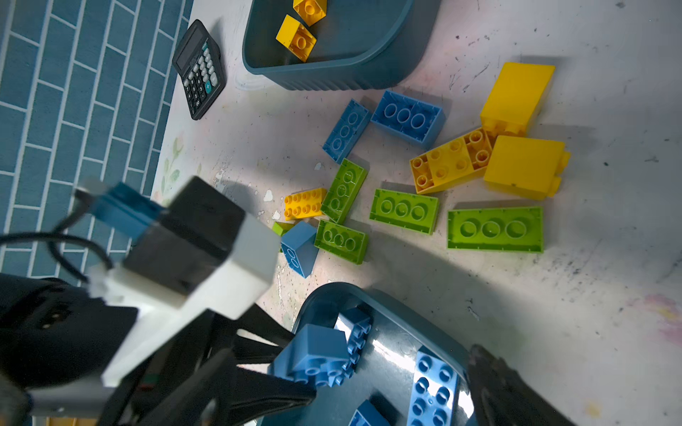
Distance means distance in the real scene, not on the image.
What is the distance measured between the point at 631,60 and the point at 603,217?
0.10m

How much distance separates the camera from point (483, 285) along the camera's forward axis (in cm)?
19.5

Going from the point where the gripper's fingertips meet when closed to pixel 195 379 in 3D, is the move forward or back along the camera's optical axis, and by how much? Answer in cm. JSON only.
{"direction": "back", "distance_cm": 1.7}

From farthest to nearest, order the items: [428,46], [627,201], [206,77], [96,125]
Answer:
[96,125] > [206,77] > [428,46] > [627,201]

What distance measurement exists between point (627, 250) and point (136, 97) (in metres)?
0.92

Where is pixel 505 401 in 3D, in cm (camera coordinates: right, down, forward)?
(4.5, 4.8, 6.8)

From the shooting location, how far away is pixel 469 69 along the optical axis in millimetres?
220

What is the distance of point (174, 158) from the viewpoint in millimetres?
582

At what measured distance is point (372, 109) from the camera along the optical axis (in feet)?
0.90

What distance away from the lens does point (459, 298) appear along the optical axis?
0.670 feet

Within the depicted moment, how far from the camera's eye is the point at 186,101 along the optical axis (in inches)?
22.67

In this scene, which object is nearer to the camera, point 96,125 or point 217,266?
point 217,266

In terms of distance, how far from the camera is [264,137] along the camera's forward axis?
38.3 cm

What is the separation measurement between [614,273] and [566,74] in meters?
0.14

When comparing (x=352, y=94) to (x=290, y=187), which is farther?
(x=290, y=187)

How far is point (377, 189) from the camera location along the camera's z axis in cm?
24.4

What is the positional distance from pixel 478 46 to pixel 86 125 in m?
0.81

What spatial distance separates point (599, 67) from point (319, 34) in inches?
11.98

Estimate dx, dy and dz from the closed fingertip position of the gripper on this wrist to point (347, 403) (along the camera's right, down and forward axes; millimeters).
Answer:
(2, 122, 150)

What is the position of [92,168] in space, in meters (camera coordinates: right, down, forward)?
(-0.628, -0.126, 0.592)

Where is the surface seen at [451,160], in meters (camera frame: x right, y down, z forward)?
(0.088, -0.049, 0.201)

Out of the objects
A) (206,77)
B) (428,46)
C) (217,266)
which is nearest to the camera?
(217,266)

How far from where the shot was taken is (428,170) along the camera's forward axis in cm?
21.6

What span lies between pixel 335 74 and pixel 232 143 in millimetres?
277

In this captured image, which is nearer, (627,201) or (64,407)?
(64,407)

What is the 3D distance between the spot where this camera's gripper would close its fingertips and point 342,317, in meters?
0.13

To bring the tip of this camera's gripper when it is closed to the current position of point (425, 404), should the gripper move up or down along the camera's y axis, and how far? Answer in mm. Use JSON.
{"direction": "down", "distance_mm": 77}
